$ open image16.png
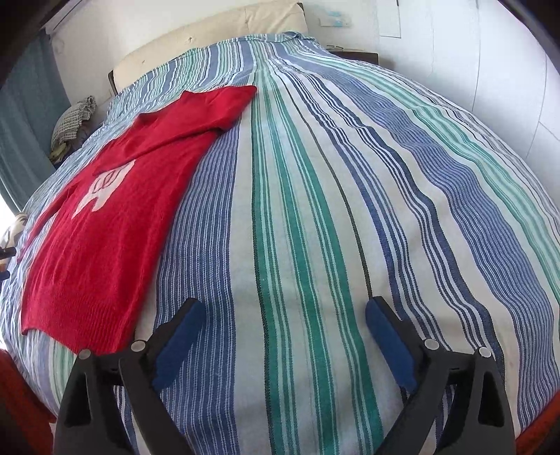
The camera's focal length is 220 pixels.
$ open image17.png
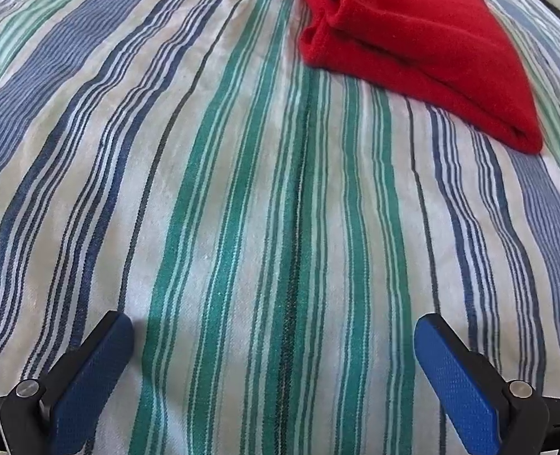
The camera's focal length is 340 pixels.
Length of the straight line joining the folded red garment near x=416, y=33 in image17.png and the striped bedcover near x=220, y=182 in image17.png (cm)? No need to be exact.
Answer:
14
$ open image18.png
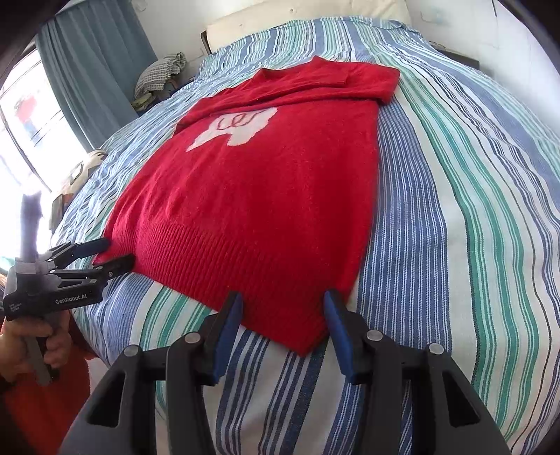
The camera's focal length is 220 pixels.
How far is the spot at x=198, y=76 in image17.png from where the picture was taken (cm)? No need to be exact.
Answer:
16
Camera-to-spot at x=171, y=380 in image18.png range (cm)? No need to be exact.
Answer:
5
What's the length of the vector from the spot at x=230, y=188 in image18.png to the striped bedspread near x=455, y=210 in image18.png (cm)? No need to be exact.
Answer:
16
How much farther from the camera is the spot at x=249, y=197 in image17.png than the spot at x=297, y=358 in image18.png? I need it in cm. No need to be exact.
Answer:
4
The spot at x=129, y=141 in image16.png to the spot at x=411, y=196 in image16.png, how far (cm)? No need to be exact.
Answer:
44
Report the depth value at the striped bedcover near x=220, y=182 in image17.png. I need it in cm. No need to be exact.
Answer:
13
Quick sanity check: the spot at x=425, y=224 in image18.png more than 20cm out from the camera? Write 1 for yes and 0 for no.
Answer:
0
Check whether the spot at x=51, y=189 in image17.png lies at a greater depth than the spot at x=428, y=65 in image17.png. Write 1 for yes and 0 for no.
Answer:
0
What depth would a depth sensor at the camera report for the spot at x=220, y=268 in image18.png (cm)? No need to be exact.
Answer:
12
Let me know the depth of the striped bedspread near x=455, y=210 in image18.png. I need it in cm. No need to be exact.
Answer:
10
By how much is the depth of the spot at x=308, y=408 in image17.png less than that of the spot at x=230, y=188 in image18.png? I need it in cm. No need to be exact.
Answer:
6
